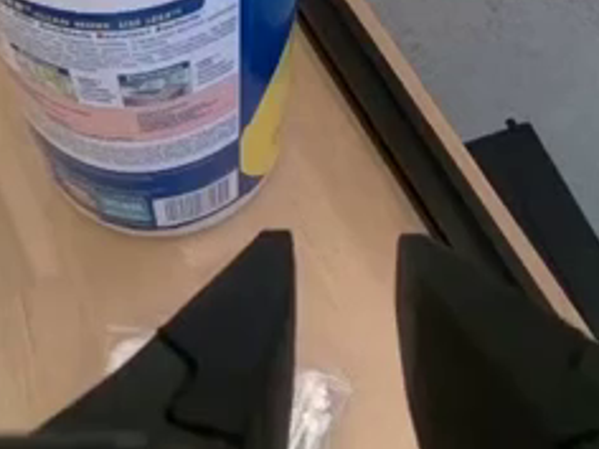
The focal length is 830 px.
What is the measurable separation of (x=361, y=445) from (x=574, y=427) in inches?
10.73

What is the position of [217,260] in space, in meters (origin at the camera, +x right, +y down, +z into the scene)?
(-0.035, 0.014, 0.352)

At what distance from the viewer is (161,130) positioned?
264 mm

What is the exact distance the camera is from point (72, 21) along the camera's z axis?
208 millimetres

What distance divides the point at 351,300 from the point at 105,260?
0.342 feet

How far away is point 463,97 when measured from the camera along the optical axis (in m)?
1.391

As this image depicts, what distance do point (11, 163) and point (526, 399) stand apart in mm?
330

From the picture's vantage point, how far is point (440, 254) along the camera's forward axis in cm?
9.9

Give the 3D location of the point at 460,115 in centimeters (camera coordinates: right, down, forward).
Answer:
(26.8, -18.4, 137.6)

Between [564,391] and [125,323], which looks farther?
[125,323]

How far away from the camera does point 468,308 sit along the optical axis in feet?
0.275

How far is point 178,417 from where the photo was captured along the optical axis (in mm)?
62

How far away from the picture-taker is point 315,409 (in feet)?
1.045

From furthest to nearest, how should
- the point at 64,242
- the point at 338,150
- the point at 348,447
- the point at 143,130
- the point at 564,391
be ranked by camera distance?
the point at 338,150, the point at 64,242, the point at 348,447, the point at 143,130, the point at 564,391

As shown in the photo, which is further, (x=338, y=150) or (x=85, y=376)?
(x=338, y=150)

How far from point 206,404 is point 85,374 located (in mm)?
280

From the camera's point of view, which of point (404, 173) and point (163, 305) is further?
point (404, 173)

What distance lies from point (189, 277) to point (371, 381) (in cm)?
8.5

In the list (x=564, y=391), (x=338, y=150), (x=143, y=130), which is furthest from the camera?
(x=338, y=150)

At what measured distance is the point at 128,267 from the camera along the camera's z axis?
1.139 ft

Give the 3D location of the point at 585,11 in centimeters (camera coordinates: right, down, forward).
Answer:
(51.8, -38.8, 147.7)

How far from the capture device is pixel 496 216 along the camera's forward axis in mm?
355

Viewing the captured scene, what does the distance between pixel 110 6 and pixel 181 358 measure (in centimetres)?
15.2
